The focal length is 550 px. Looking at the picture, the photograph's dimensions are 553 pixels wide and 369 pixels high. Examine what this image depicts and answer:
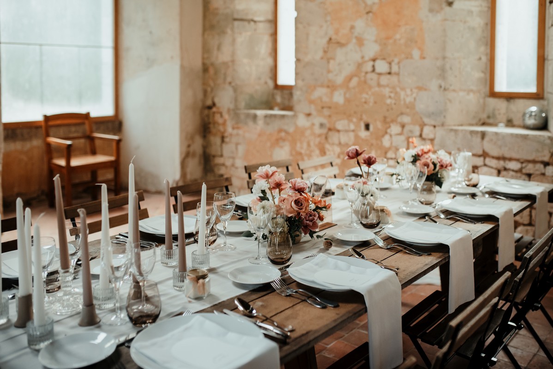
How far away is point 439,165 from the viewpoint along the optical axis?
126 inches

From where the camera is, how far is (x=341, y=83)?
577 cm

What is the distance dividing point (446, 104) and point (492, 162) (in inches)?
27.2

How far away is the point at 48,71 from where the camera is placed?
20.8ft

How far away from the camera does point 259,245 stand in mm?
2236

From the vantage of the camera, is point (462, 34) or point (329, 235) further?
point (462, 34)

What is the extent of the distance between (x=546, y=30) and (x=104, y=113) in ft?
16.4

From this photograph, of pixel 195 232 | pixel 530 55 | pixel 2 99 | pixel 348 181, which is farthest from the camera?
pixel 2 99

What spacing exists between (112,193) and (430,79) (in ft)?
13.4

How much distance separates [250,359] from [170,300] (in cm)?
52

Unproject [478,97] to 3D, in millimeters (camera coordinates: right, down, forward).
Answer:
(1933, -831, 5285)

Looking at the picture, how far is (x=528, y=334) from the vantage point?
10.7 ft

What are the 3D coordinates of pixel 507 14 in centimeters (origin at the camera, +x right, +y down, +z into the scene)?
(211, -155, 504)

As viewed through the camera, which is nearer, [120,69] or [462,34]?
[462,34]

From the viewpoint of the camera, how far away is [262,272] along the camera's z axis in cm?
201

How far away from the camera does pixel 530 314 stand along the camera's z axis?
3.52 m

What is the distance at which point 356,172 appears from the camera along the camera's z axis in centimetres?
402

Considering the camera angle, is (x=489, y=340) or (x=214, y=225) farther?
(x=489, y=340)

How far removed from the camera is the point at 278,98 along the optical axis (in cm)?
675

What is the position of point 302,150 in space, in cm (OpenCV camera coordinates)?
(29, -38, 616)

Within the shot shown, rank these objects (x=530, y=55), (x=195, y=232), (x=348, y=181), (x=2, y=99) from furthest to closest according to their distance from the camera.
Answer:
(x=2, y=99) → (x=530, y=55) → (x=348, y=181) → (x=195, y=232)

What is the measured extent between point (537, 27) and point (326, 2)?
6.64 feet

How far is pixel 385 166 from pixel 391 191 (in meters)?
0.21
